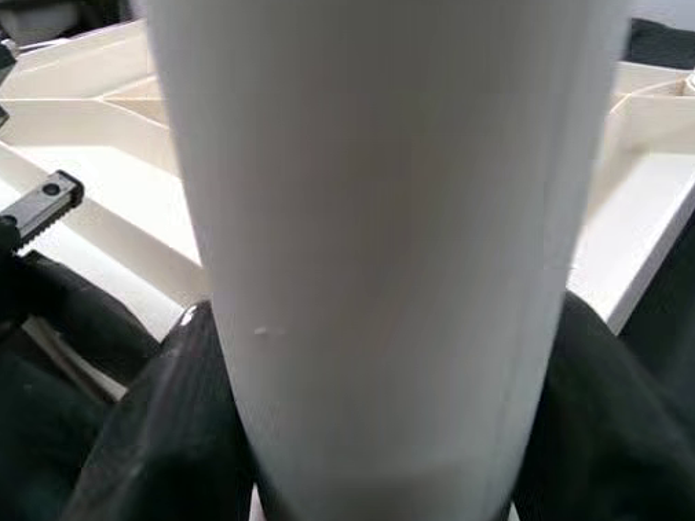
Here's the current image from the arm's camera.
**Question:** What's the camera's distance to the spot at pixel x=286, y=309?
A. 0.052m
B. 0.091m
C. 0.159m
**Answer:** A.

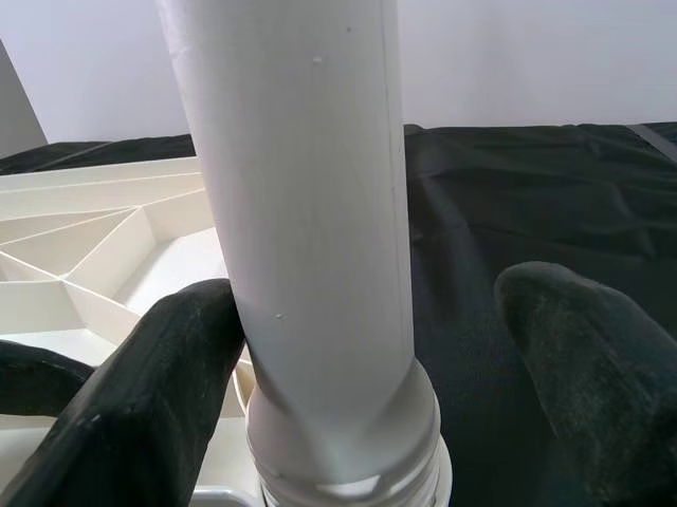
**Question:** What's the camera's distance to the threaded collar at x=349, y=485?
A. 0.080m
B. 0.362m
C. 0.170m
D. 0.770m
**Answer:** A.

